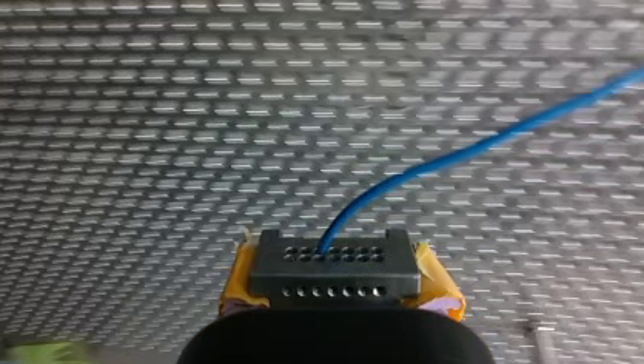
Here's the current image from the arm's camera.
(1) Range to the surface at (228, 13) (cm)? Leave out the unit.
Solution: 24.6
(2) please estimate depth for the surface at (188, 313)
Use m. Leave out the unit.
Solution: 0.421
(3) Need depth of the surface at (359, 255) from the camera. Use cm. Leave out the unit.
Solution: 11.6
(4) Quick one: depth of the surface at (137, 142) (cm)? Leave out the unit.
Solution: 31.0
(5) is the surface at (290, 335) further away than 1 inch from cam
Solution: Yep
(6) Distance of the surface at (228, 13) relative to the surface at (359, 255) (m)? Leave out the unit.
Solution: 0.178
